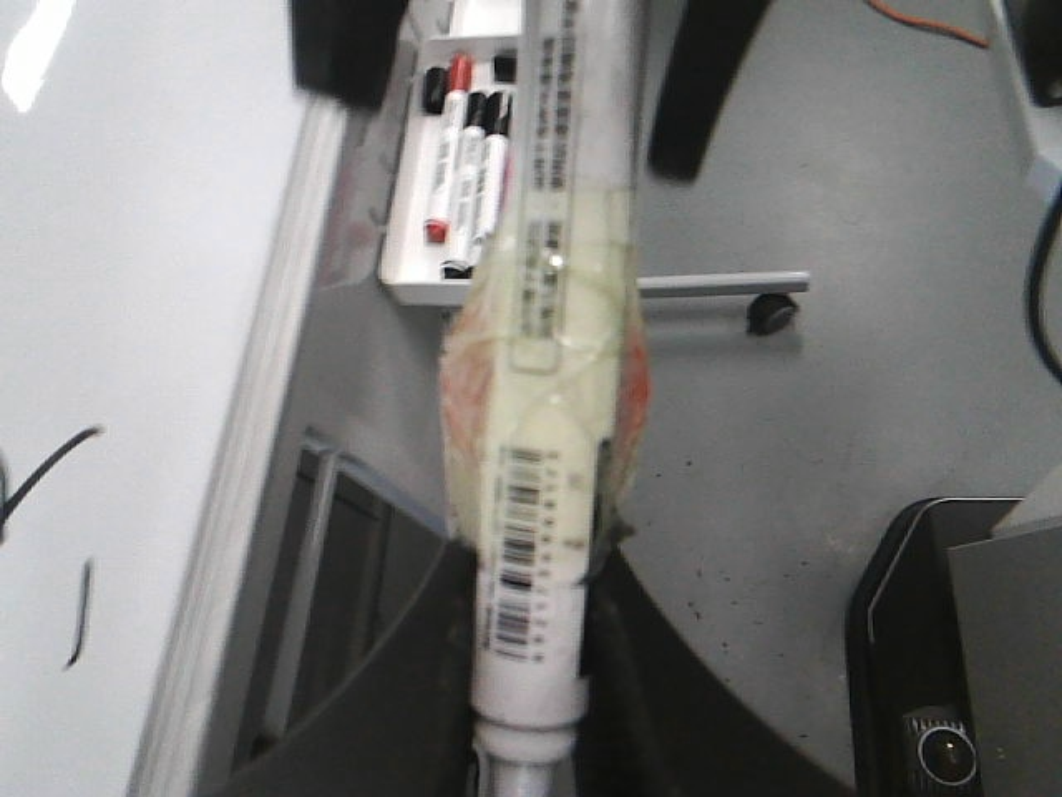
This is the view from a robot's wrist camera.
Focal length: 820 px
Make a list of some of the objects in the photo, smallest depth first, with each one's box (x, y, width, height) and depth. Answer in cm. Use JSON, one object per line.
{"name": "whiteboard", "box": [0, 0, 304, 797], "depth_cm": 28.8}
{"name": "white marker tray", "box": [378, 37, 140, 269], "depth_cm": 47.9}

